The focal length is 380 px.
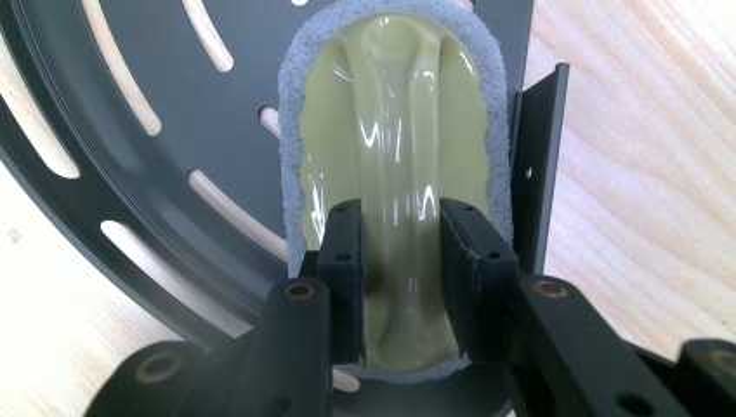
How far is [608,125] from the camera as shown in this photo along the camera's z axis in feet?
0.494

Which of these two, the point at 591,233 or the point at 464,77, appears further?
the point at 591,233

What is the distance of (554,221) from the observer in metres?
0.154

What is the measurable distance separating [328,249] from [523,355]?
0.043 meters

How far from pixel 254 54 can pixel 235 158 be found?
1.70 inches

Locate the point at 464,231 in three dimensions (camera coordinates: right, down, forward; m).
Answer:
(0.022, 0.005, 0.085)

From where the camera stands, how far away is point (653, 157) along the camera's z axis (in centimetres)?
15.1

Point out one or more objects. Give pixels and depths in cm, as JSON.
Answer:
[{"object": "tray", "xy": [157, 79], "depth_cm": 15.5}, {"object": "scrubber", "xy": [400, 112], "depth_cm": 9.5}]

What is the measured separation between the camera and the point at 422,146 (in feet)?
0.314

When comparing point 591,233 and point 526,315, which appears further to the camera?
point 591,233

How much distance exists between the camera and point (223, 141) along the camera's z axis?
156 millimetres

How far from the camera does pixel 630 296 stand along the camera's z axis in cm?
15.5

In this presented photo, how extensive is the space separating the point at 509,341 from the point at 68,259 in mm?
183

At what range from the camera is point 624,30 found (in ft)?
0.484

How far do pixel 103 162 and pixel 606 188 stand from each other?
209 millimetres

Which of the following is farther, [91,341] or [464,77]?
[91,341]

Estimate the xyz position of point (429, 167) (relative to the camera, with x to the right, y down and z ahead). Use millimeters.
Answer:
(16, -10, 96)

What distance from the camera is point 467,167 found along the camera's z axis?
119 millimetres
